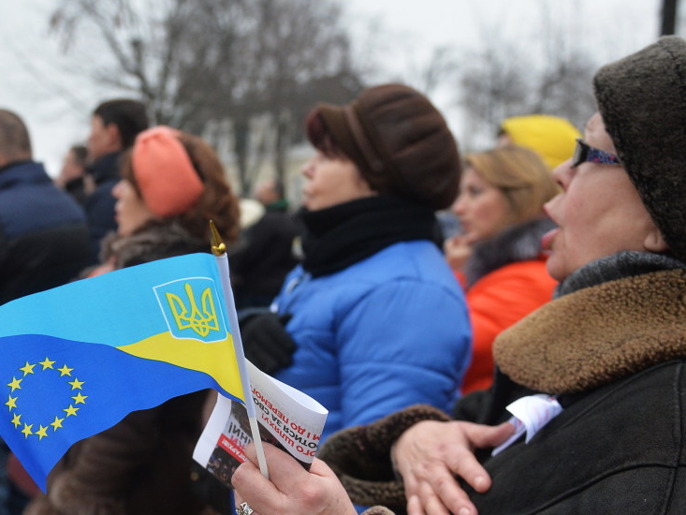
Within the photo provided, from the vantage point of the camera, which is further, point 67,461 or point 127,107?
point 127,107

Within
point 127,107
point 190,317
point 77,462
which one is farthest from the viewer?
point 127,107

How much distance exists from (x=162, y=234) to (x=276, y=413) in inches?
64.9

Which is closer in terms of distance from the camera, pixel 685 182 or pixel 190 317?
pixel 190 317

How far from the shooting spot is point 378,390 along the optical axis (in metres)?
1.99

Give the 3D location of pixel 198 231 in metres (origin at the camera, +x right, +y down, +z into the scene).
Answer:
(-0.53, -0.09, 2.87)

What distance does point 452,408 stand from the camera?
191cm

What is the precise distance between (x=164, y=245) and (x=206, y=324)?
1.60m

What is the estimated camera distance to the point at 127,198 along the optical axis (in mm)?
2904

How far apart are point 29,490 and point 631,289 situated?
281 cm

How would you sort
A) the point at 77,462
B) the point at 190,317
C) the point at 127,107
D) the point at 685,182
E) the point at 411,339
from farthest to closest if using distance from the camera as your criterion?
the point at 127,107 > the point at 77,462 > the point at 411,339 > the point at 685,182 > the point at 190,317

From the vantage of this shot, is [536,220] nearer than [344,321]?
No

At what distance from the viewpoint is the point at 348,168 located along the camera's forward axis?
7.78 feet

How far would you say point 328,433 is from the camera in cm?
218

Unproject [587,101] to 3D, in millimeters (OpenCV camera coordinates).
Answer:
(5024, -3233, 17569)

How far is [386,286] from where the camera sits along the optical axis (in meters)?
2.12

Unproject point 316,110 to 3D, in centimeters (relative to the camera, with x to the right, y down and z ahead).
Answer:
(-8, -45, 247)

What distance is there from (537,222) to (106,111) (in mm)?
2859

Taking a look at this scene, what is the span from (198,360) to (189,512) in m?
1.95

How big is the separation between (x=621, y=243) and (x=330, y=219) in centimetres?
108

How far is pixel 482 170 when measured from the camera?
3246mm

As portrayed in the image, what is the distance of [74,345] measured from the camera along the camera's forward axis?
1.02 metres

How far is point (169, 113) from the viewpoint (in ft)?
62.1
